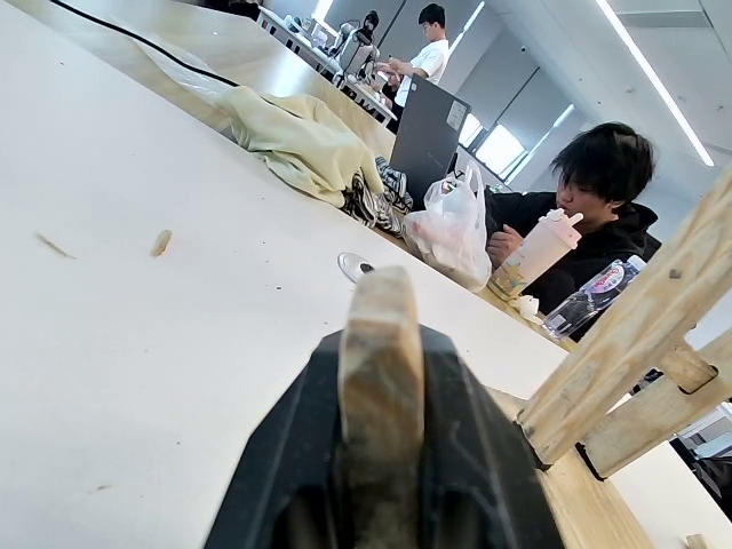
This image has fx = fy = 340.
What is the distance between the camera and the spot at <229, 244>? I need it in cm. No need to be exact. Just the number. 25
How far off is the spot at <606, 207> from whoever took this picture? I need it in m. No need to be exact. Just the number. 0.90
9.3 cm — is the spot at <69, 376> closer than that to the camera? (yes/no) no
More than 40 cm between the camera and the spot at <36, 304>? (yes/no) no
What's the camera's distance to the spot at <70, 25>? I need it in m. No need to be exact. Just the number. 0.35
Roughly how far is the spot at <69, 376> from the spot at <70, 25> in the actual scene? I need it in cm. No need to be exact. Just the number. 43
